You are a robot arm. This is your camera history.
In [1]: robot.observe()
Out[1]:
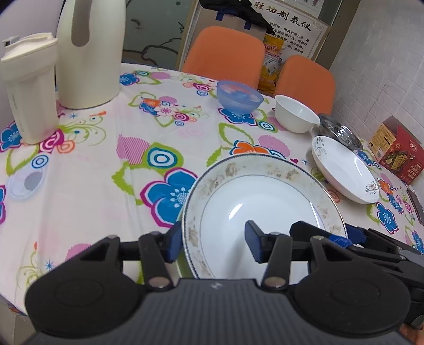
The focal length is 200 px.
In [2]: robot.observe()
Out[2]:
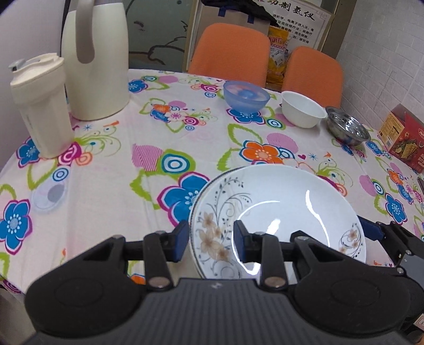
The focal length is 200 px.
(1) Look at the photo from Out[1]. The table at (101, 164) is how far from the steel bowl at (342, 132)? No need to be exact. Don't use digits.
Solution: Fifty-five centimetres
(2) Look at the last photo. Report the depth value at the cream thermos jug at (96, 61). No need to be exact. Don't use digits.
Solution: Twenty-three centimetres
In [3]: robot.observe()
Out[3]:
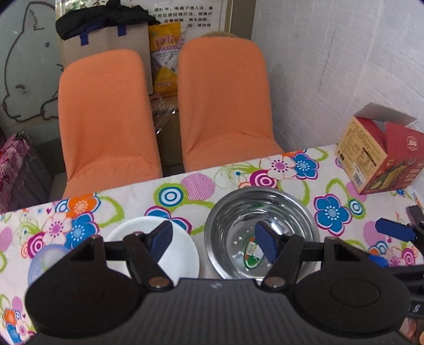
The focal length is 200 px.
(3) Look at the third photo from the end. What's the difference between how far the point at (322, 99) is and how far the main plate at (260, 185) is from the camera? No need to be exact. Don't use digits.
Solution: Seventy-three centimetres
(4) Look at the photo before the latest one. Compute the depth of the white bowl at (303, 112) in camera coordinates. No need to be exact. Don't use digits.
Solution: Thirty-six centimetres
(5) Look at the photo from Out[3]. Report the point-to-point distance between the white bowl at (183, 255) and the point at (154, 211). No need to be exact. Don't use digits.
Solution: Ten centimetres
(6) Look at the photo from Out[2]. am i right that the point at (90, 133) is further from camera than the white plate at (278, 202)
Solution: Yes
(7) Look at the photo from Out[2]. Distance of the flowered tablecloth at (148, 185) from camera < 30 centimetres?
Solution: Yes
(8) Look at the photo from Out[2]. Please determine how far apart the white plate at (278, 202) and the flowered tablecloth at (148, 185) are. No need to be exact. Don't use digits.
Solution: Fifteen centimetres
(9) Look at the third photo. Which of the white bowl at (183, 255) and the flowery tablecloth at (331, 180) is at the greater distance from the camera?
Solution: The flowery tablecloth
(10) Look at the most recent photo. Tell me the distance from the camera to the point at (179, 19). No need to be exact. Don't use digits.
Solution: Seventy-eight centimetres
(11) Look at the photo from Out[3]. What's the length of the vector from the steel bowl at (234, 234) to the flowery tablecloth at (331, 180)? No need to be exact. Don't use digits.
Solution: Twenty-four centimetres
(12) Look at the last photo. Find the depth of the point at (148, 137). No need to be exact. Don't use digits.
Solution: Sixty-three centimetres
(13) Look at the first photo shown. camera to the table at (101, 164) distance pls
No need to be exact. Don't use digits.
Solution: Twenty-one centimetres
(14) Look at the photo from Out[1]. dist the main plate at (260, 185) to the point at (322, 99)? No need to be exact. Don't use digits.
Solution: One hundred centimetres
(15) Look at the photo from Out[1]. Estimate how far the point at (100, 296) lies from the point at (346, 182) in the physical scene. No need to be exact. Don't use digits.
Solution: Forty-two centimetres
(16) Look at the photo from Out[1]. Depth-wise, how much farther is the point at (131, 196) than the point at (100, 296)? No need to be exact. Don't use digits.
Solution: Fifteen centimetres
